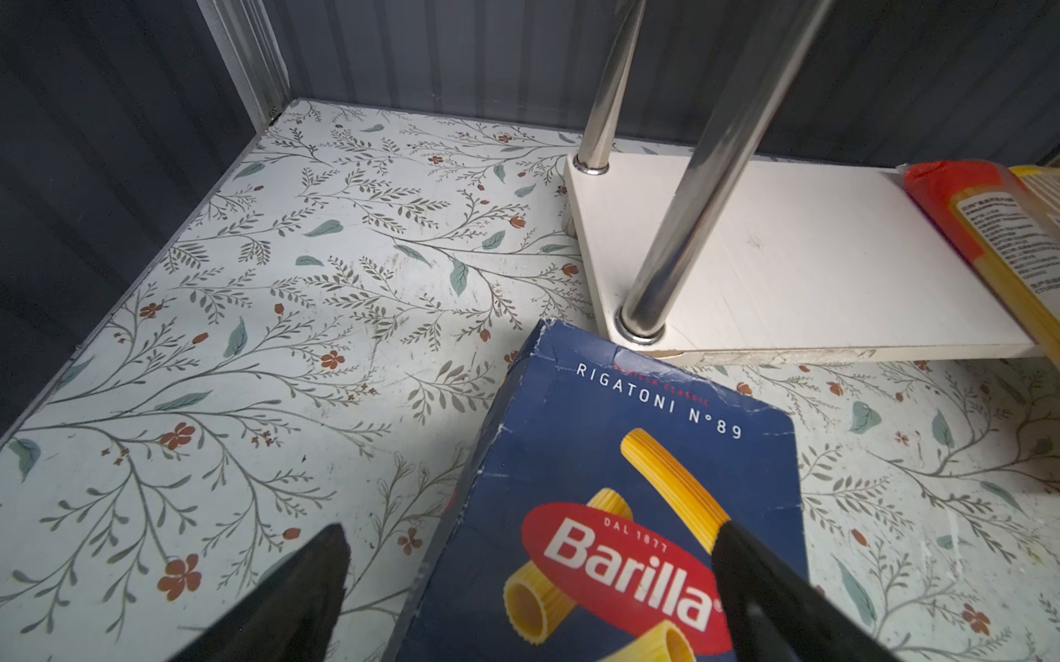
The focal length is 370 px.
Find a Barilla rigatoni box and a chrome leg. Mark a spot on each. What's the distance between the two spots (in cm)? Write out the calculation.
Barilla rigatoni box: pixel (568, 559), depth: about 14.5 cm
Chrome leg: pixel (782, 35), depth: about 11.3 cm
Gap in the image plane: about 17.9 cm
Depth gap = 14.5 - 11.3 = 3.2 cm
Total distance = sqrt(gap in the image plane^2 + depth gap^2) = sqrt(17.9^2 + 3.2^2) = 18.2 cm
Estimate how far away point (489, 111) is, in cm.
50.8
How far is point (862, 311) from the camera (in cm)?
24.7
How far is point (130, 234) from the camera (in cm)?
33.1
